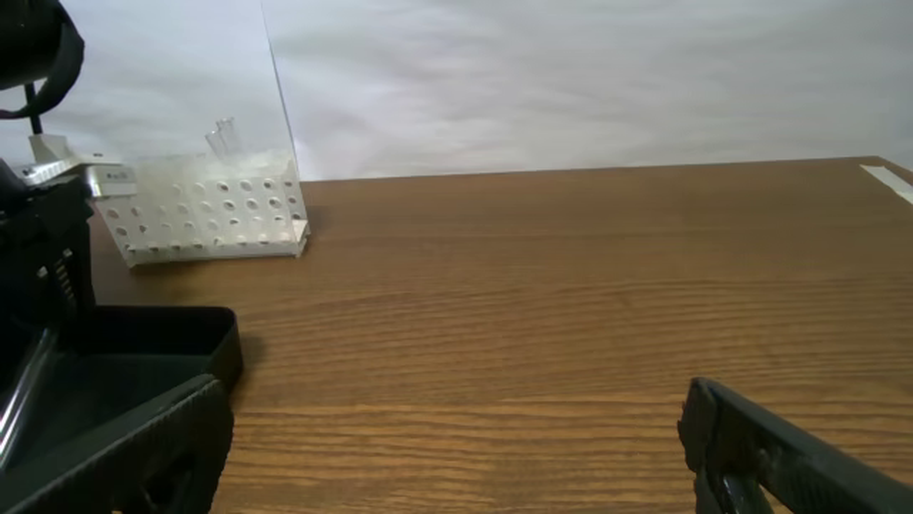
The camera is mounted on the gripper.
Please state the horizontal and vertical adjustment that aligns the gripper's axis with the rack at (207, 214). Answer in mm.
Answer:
245 mm to the left / 100 mm down
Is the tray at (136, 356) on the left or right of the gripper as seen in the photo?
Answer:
left
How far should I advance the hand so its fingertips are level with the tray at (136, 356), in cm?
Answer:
20.2 cm
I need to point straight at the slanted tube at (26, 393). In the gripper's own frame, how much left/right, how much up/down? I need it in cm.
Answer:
30.0 cm to the left / 15.9 cm down
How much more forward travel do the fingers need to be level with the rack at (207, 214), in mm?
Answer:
340 mm
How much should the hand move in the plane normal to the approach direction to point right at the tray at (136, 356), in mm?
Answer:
249 mm to the left / 160 mm down
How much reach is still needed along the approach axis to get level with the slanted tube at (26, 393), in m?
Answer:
0.161 m
